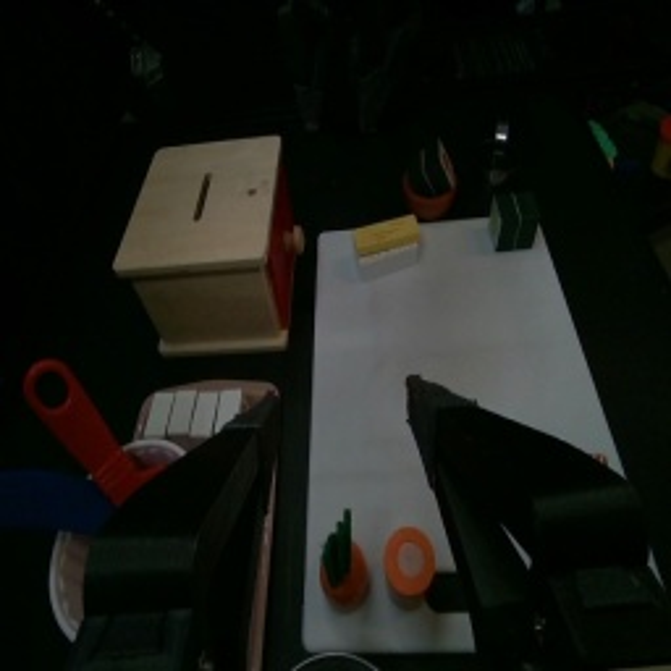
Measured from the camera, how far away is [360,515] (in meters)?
0.320

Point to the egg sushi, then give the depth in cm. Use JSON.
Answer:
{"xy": [386, 242], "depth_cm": 40.3}

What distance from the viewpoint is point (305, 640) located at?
285mm

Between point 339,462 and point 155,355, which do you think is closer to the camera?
point 339,462

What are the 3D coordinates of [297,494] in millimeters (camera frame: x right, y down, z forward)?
(-32, 95, 333)

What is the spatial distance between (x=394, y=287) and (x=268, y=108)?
0.310 meters

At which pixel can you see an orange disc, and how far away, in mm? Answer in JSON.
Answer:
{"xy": [407, 559], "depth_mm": 270}

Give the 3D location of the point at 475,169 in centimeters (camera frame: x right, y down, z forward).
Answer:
(16.3, -14.9, 48.2)

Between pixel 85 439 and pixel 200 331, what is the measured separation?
0.169m

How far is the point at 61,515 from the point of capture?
22.5 centimetres

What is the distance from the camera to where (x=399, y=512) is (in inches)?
12.49

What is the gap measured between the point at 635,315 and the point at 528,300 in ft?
0.306

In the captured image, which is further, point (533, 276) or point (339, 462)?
point (533, 276)

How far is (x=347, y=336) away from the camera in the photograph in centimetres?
39.5

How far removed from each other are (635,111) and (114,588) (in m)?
0.788

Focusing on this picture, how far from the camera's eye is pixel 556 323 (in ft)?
1.235

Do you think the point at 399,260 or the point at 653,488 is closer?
the point at 653,488

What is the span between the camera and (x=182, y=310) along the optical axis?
0.372 m

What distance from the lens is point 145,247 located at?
1.138 feet
